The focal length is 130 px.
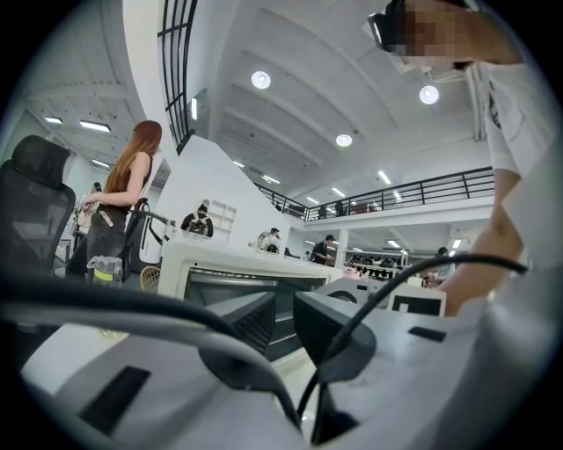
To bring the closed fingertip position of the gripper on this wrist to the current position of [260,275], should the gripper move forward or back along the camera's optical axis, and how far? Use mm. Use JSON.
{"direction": "forward", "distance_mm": 80}

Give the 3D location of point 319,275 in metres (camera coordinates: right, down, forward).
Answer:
(0.086, 0.118, 0.300)

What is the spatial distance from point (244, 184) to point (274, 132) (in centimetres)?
277.7

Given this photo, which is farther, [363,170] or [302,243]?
[302,243]

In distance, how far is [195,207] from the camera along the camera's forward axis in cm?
304.2

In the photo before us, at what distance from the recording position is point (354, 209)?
4537mm

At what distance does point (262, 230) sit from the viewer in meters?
3.987

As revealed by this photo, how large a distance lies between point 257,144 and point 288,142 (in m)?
1.406

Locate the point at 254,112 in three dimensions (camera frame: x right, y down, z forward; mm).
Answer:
(-1074, -4218, 3988)

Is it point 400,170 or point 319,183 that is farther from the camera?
point 319,183

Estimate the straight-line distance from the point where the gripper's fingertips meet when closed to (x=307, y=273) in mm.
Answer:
164

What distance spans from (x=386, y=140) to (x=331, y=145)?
2.112 m

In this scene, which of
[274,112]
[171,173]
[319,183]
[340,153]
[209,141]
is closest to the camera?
[171,173]

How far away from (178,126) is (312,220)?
6033 millimetres

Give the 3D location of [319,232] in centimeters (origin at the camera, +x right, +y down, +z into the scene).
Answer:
(162.2, 29.1, 582.3)

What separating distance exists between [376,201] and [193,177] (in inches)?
218.19

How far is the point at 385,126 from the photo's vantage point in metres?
3.178

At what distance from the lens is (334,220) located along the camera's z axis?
4.912m

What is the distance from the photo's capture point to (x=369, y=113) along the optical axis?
3085 millimetres

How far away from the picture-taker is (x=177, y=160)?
9.414ft

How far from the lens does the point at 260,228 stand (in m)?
3.963

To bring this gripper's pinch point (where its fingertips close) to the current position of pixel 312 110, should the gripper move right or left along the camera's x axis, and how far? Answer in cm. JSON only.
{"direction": "right", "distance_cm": 98.0}

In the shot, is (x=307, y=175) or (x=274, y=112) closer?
(x=274, y=112)

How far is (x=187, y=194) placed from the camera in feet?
9.726

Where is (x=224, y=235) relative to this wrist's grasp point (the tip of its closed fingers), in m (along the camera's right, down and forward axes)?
(-1.578, 0.190, 3.255)

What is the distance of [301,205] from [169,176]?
18.289 ft

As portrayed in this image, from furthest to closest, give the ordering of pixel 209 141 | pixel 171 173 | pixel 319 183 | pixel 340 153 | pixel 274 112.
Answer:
1. pixel 319 183
2. pixel 340 153
3. pixel 274 112
4. pixel 209 141
5. pixel 171 173
